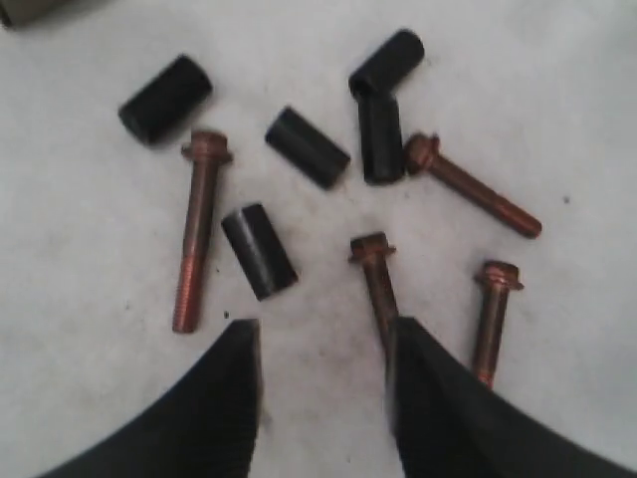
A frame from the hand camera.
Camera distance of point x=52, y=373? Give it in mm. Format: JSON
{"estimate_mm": 173}
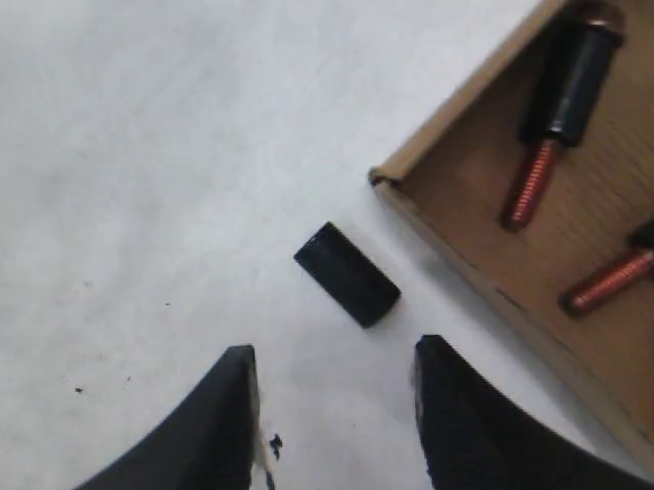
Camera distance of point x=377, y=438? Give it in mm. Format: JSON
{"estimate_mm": 155}
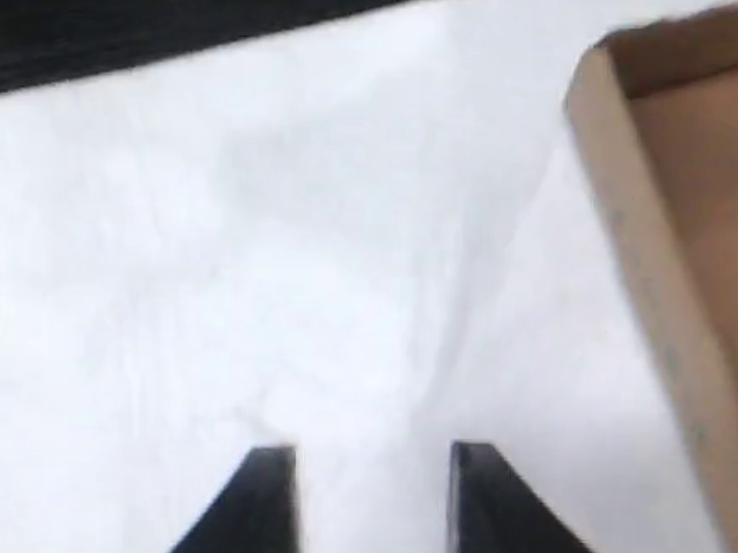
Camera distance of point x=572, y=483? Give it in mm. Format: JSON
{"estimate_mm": 277}
